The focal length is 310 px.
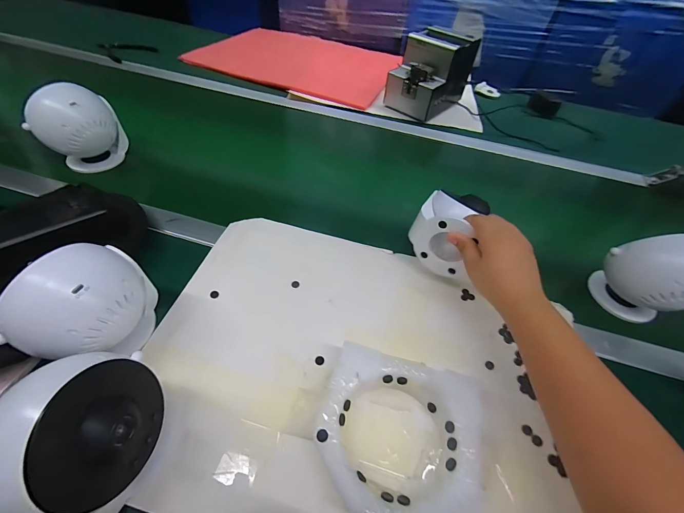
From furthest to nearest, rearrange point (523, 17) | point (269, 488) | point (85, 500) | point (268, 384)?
1. point (523, 17)
2. point (268, 384)
3. point (269, 488)
4. point (85, 500)

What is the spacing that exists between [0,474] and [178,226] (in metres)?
0.349

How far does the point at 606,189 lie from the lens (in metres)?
1.124

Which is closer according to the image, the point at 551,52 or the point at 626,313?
the point at 626,313

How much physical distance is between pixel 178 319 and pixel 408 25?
41.81 inches

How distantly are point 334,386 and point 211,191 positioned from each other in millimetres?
1310

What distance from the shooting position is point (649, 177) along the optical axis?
661mm

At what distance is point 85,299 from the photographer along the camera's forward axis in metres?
0.263

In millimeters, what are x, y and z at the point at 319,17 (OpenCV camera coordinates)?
(-72, -764, 987)

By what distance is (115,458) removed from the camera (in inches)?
9.11

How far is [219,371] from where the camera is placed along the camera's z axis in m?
0.335

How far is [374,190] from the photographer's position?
139.7 centimetres

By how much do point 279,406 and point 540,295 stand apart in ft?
0.934

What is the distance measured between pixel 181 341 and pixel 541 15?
1172 millimetres

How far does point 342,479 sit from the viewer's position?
0.258m

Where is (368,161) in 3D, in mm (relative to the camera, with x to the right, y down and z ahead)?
(112, -415, 1346)

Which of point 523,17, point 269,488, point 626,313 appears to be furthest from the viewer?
point 523,17

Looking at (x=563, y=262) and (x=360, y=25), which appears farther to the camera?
(x=563, y=262)

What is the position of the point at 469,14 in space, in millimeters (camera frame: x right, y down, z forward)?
(372, -709, 902)

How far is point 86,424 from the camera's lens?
213 millimetres

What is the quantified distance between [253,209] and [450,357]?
128.5 centimetres

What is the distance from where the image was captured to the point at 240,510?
262mm

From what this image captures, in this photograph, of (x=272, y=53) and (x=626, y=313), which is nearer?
(x=626, y=313)
